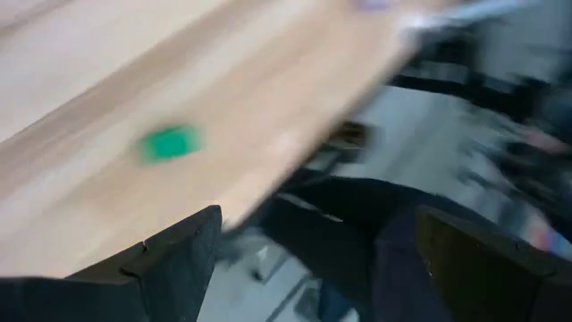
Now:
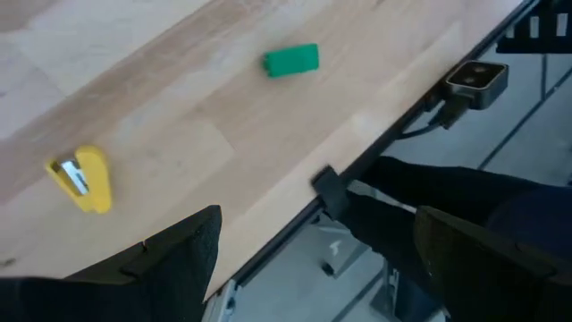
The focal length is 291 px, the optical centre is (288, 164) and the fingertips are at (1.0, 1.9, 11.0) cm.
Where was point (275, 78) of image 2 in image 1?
[155, 160]
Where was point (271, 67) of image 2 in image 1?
[149, 150]
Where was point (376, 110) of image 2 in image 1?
[265, 169]
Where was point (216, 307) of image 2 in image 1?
out of view
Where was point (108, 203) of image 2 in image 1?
out of view
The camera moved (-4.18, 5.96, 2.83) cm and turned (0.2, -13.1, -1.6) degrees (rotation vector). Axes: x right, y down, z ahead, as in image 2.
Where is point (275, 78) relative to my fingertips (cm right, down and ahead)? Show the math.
Match in image 1: (155, 160)
Lens distortion: small
With the camera's turn undone = (155, 160) rotated by (-0.2, 13.1, 1.6) degrees = (229, 159)
Disparity in y = 159 − 78 = 81 px
Pixels from centre = 159 − 164 = -5 px
Depth = (focal length × move down − pixels from centre × move ahead) ÷ disparity = (291 × 5.96 − (-5) × 2.83) ÷ 81 = (1734.36 − (-14.15)) ÷ 81 = 1748.51 ÷ 81 = 21.6 cm
Right of the camera = (x − centre x) × depth ÷ focal length = (275 − 288) × 21.6 ÷ 291 = -1.0 cm
Down from the camera = (y − centre y) × depth ÷ focal length = (78 − 164) × 21.6 ÷ 291 = -6.4 cm
From the fingertips = (right, down, depth) − fingertips = (-1.0, -6.4, 21.6) − (1.0, 1.9, 11.0) = (-2.0, -8.3, 10.6) cm
If I closed now, would that point be between the fingertips? no
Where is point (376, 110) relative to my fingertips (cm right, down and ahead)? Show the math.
Match in image 1: (265, 169)
Lens distortion: small
With the camera's turn undone = (265, 169) rotated by (-0.2, 13.1, 1.6) degrees = (332, 170)
Disparity in y = 170 − 110 = 60 px
Pixels from centre = 170 − 164 = 6 px
Depth = (focal length × move down − pixels from centre × move ahead) ÷ disparity = (291 × 5.96 − 6 × 2.83) ÷ 60 = (1734.36 − 16.98) ÷ 60 = 1717.38 ÷ 60 = 28.6 cm
Right of the camera = (x − centre x) × depth ÷ focal length = (376 − 288) × 28.6 ÷ 291 = 8.6 cm
Down from the camera = (y − centre y) × depth ÷ focal length = (110 − 164) × 28.6 ÷ 291 = -5.3 cm
From the fingertips = (right, down, depth) − fingertips = (8.6, -5.3, 28.6) − (1.0, 1.9, 11.0) = (7.6, -7.2, 17.6) cm
If I closed now, would that point be between the fingertips? no
